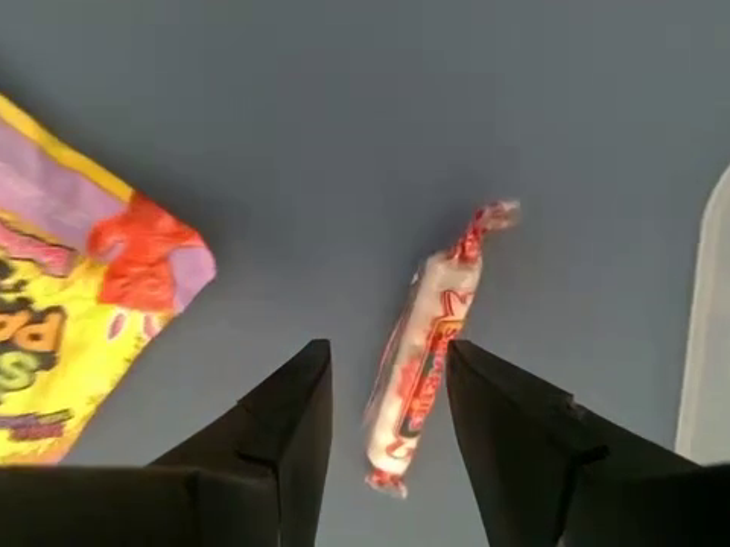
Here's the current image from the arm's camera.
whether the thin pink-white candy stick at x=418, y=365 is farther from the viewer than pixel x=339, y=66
Yes.
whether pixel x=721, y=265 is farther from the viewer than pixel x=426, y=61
Yes.
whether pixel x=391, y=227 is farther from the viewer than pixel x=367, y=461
No.
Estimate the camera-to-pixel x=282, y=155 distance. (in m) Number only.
0.100
